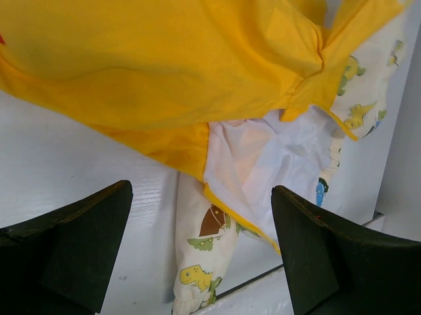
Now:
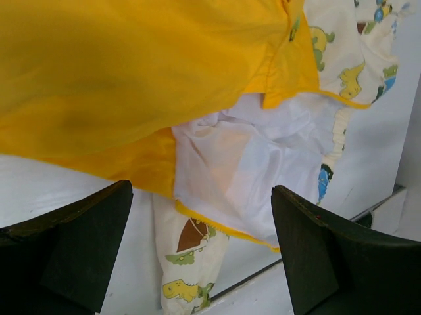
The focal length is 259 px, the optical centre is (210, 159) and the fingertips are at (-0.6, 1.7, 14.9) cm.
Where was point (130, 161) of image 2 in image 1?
[169, 142]
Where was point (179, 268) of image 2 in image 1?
[199, 253]
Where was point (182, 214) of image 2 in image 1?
[206, 200]
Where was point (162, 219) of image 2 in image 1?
[187, 203]
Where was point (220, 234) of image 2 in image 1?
[233, 228]
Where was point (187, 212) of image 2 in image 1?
[211, 198]
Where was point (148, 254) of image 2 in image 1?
[166, 240]
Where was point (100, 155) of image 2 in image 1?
[144, 131]
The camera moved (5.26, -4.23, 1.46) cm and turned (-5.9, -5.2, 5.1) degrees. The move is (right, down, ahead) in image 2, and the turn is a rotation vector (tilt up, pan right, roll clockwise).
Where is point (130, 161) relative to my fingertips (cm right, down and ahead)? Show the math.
Match in image 1: (169, 142)
Lens distortion: small
Without the rotation = (169, 142) rotated by (5.9, 5.2, -5.1) degrees = (190, 118)
Shift in x = 190 - 130 = 60 px
Pixels from centre = 190 - 210 = -20 px
Depth = (focal length · move right - pixels from centre · move ahead) / shift = (259 · 5.26 - (-20) · 1.46) / 60 = (1362.34 - (-29.2)) / 60 = 1391.54 / 60 = 23.2 cm
Right of the camera = (x - centre x) · depth / focal length = (130 - 210) · 23.2 / 259 = -7.2 cm
Down from the camera = (y - centre y) · depth / focal length = (161 - 159) · 23.2 / 259 = 0.2 cm
From the fingertips = (right, down, depth) - fingertips = (-7.2, 0.2, 23.2) - (-0.6, 1.7, 14.9) = (-6.6, -1.5, 8.3) cm
Between the fingers? no
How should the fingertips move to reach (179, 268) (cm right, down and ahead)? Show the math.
Match in image 1: (199, 253)
Lens distortion: small
Without the rotation = (199, 253) rotated by (5.9, 5.2, -5.1) degrees = (229, 224)
Shift in x = 229 - 179 = 50 px
Pixels from centre = 229 - 210 = 19 px
Depth = (focal length · move right - pixels from centre · move ahead) / shift = (259 · 5.26 - 19 · 1.46) / 50 = (1362.34 - 27.74) / 50 = 1334.6 / 50 = 26.7 cm
Right of the camera = (x - centre x) · depth / focal length = (179 - 210) · 26.7 / 259 = -3.2 cm
Down from the camera = (y - centre y) · depth / focal length = (268 - 159) · 26.7 / 259 = 11.2 cm
From the fingertips = (right, down, depth) - fingertips = (-3.2, 11.2, 26.7) - (-0.6, 1.7, 14.9) = (-2.6, 9.5, 11.8) cm
Between the fingers? no
